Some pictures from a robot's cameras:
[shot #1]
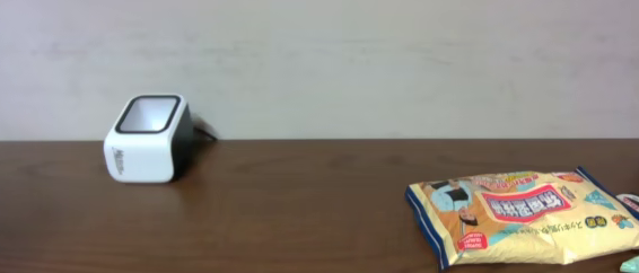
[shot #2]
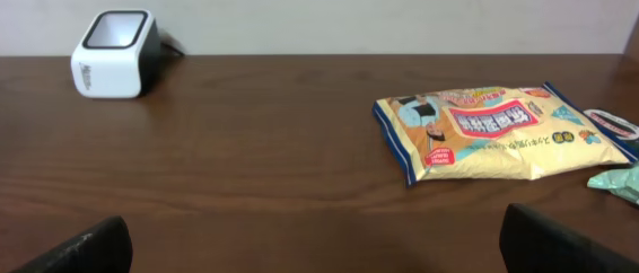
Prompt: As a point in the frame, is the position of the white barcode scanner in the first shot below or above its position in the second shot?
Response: below

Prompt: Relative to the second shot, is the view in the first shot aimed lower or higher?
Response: higher

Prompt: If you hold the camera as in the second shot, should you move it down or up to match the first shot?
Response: up

